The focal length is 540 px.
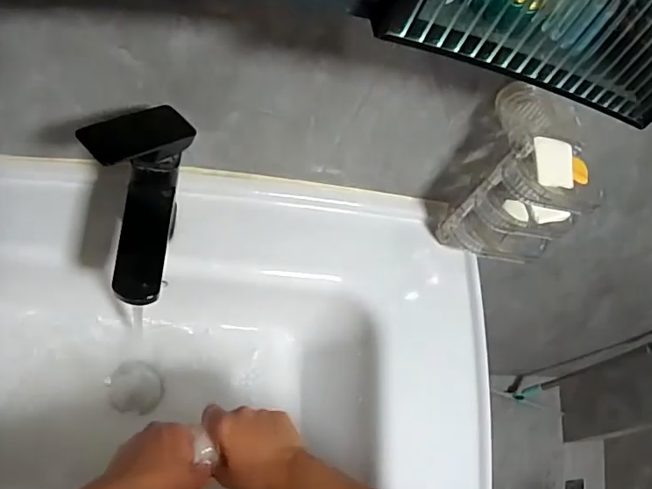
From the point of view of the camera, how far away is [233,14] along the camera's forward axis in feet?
1.30

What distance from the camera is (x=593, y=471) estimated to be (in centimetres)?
164.9

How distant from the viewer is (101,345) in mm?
584

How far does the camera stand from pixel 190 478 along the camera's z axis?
0.45m

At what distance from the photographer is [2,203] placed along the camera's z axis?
526 mm

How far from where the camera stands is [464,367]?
616 millimetres

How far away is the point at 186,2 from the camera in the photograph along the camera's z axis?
381 mm

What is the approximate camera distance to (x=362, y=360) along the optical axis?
607 millimetres

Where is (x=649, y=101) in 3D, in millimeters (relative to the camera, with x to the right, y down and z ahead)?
(249, -110, 344)

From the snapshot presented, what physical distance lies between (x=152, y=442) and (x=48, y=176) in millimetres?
317

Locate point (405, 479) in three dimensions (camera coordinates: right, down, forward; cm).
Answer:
(9.7, 25.0, 54.8)

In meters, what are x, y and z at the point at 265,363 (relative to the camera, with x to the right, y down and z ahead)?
(-0.073, 0.147, 0.651)

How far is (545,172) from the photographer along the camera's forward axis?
51.8 centimetres
